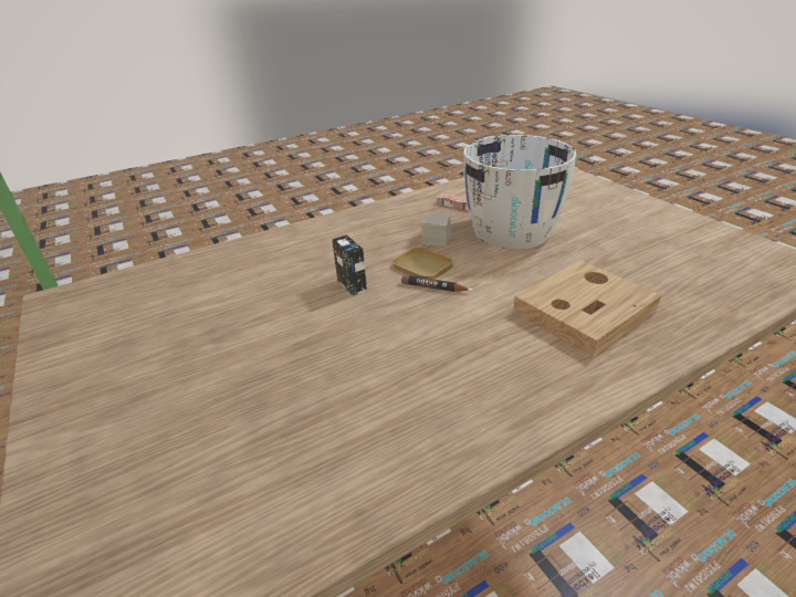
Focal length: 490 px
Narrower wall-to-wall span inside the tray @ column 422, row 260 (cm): 7.8 cm
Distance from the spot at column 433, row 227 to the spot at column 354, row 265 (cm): 21.6 cm
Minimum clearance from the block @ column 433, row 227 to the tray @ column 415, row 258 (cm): 2.6 cm
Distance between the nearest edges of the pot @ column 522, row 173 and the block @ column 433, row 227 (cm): 3.6 cm
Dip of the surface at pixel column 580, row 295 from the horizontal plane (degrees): 0 degrees
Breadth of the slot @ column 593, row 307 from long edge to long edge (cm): 1.7 cm
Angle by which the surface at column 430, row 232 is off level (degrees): 90 degrees
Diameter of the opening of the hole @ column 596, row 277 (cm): 3.7 cm
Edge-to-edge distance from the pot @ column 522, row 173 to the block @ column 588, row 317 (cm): 10.4 cm
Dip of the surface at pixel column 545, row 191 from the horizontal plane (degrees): 87 degrees
